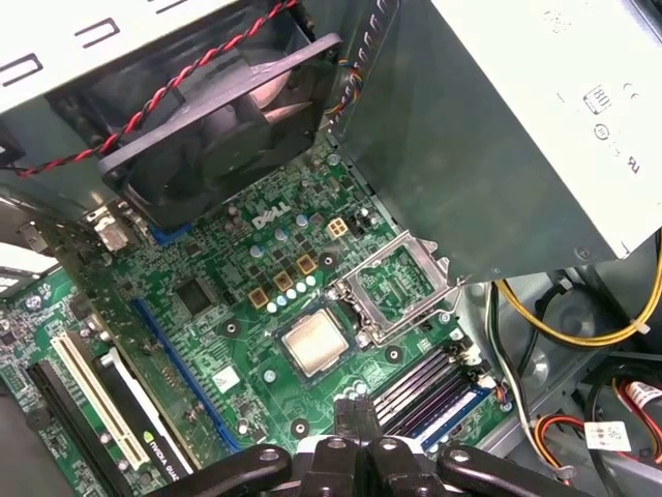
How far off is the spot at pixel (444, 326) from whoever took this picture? About 11.0in.
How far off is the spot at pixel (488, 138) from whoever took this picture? About 6.5in.
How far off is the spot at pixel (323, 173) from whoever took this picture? About 11.1in.
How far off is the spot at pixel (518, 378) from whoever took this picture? About 10.8in.
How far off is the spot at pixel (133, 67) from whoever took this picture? About 4.9in.
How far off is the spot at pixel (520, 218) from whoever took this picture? About 7.0in.
